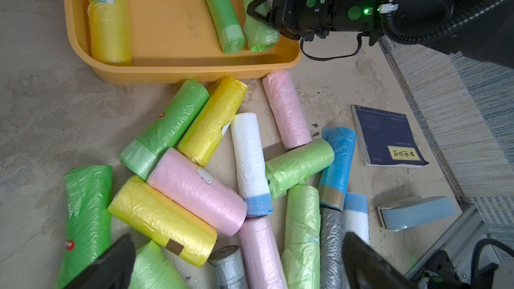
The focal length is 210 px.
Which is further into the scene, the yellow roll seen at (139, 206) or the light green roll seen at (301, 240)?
The light green roll.
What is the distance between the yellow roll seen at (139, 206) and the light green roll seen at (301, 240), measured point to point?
222 mm.
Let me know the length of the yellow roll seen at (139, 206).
126 mm.
